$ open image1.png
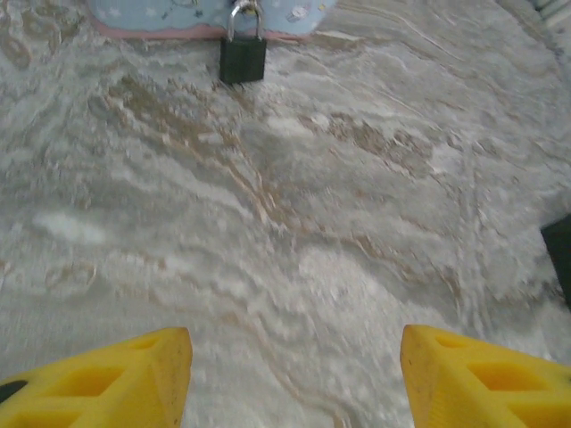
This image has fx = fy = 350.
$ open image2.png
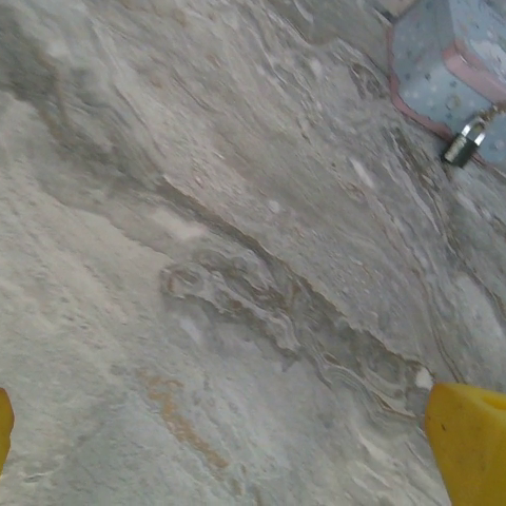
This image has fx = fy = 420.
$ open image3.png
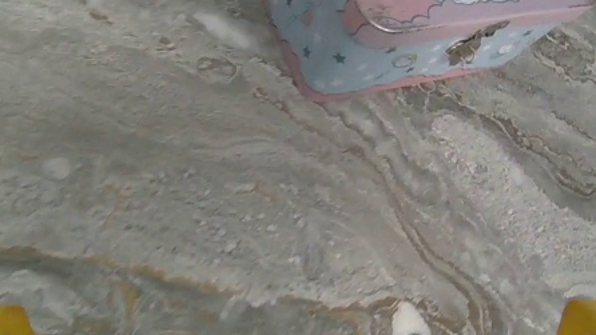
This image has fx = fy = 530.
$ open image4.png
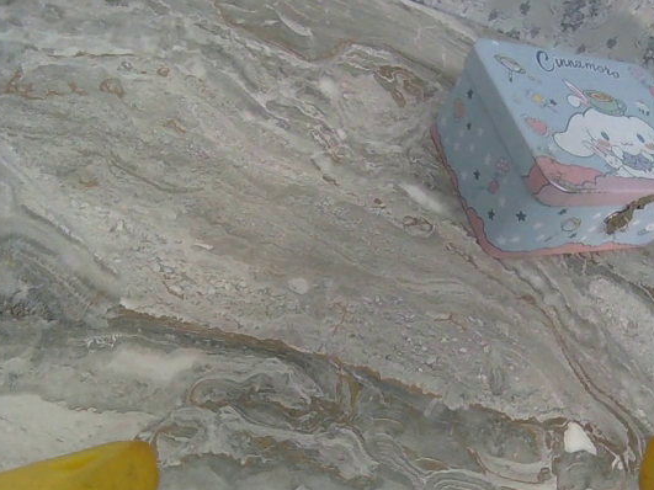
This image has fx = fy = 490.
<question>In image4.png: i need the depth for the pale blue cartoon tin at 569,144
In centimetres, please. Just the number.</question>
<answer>28.8</answer>
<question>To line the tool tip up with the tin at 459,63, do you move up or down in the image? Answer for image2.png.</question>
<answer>up</answer>
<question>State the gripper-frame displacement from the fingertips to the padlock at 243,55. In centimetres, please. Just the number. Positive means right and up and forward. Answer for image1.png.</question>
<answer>[-3.4, +6.7, +18.4]</answer>
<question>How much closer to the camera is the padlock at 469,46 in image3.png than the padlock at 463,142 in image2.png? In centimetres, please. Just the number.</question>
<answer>13.9</answer>
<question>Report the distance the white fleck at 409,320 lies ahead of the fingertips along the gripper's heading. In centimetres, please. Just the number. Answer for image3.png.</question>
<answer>12.5</answer>
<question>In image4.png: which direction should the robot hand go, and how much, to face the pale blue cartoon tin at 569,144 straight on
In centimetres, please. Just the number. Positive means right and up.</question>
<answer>[+10.4, +2.3]</answer>
